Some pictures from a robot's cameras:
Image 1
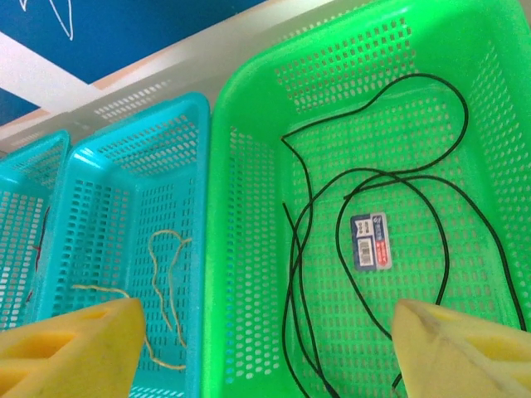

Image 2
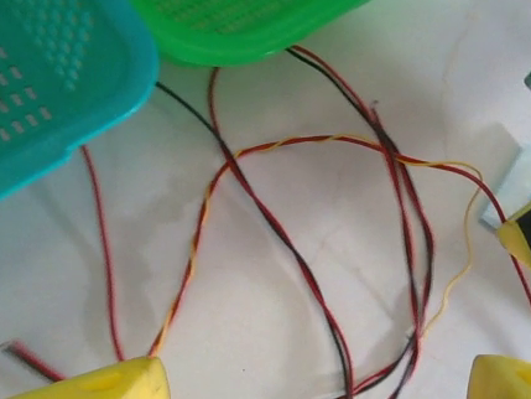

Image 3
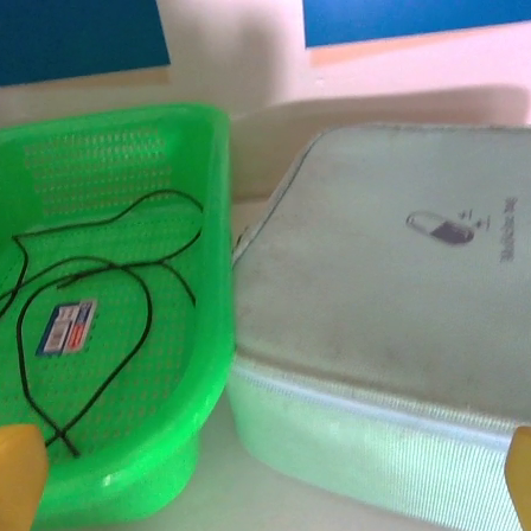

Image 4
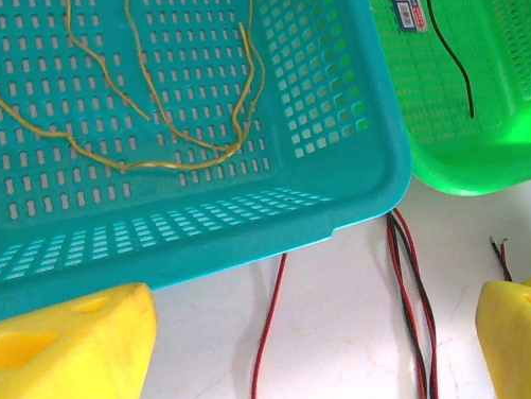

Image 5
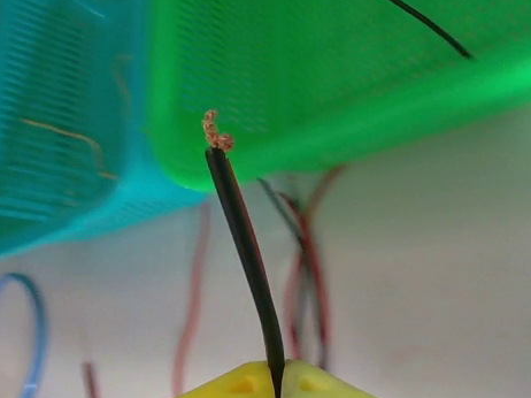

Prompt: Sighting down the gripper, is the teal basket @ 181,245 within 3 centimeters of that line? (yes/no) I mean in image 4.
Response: no

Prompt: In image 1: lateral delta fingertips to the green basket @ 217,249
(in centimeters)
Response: 4.5 centimeters left

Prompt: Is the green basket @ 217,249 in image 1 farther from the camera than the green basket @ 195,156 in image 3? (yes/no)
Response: no

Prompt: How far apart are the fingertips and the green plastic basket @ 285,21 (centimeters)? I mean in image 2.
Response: approximately 22.8 centimeters

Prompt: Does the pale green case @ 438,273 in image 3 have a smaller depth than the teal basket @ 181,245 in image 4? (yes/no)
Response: no

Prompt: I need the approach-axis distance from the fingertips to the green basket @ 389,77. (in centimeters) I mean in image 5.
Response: approximately 22.6 centimeters

